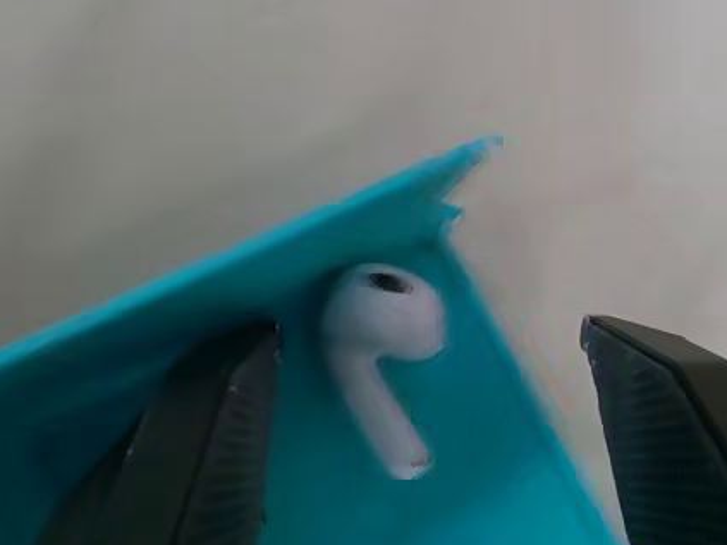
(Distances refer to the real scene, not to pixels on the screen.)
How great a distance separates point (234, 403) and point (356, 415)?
0.131 ft

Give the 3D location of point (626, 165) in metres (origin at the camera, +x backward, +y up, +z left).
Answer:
(-0.149, 0.024, -0.059)

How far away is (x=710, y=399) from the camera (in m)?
0.068

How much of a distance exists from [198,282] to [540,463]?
0.070 m

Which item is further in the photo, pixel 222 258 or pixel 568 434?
pixel 568 434

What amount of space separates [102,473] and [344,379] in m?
0.051

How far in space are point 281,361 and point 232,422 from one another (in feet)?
0.126

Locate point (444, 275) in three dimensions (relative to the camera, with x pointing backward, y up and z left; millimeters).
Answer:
(-127, -1, -15)

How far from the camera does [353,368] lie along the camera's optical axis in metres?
0.110

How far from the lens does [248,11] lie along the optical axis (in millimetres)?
129

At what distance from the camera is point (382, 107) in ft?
0.437

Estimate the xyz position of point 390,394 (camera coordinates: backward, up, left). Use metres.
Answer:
(-0.112, -0.020, -0.005)

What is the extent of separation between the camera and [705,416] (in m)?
0.066

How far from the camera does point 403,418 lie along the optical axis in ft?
0.360

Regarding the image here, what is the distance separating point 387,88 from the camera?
135mm

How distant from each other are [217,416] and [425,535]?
0.177 feet

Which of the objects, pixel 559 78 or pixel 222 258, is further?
pixel 559 78

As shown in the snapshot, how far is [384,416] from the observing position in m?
0.108

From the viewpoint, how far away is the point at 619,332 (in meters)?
0.090

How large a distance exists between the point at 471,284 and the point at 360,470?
4.1 centimetres
